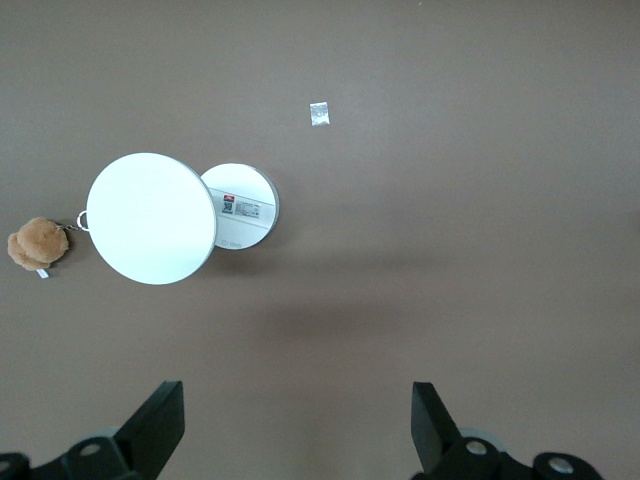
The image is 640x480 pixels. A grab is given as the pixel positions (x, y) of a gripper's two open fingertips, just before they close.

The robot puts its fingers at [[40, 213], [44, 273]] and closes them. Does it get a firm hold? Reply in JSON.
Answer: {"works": true}

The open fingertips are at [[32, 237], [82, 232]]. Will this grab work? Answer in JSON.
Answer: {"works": false, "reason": "finger_hits_object"}

